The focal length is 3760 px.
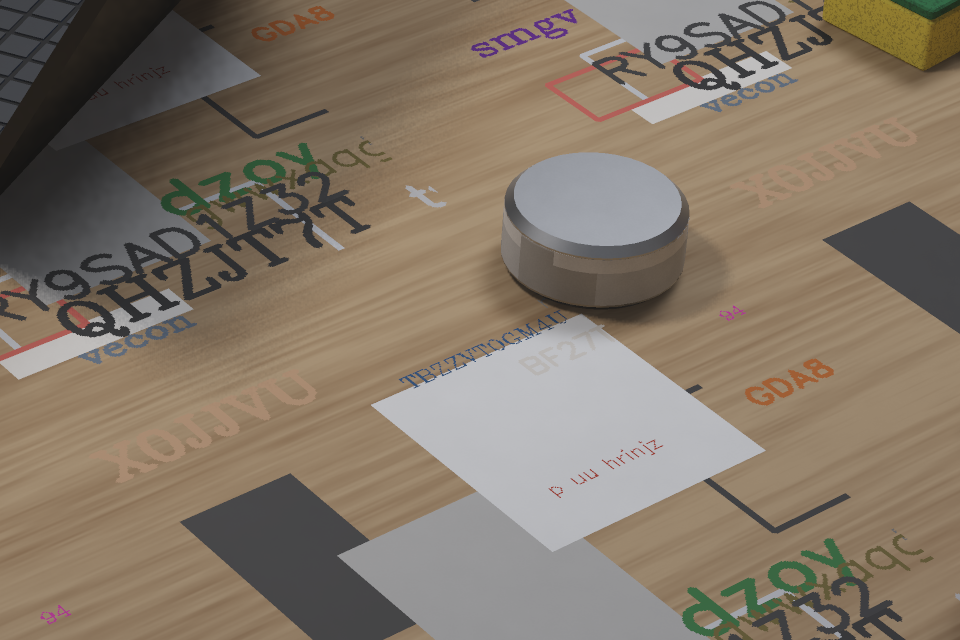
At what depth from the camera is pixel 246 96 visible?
6.027 feet

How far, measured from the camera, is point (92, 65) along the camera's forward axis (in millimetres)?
1744

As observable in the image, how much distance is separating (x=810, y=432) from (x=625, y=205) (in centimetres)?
14.8

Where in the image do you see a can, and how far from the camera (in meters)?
(594, 230), 1.696 meters

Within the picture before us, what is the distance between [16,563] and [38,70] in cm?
36.0

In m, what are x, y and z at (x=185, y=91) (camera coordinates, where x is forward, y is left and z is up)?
(1.838, 0.144, 0.112)

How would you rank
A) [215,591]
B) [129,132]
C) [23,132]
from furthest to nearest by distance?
[129,132] → [23,132] → [215,591]

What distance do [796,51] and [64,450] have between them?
490mm

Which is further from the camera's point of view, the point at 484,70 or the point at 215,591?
the point at 484,70

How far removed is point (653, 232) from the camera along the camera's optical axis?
5.570 ft

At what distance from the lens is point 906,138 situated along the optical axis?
6.037 ft

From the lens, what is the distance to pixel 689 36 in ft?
6.257

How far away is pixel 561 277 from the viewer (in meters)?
1.696

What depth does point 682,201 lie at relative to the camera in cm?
172.1

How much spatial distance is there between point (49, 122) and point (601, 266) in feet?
0.882

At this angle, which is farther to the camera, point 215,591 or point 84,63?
point 84,63

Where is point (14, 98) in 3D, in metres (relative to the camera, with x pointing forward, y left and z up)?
(1.799, 0.223, 0.106)

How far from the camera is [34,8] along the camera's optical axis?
6.135ft
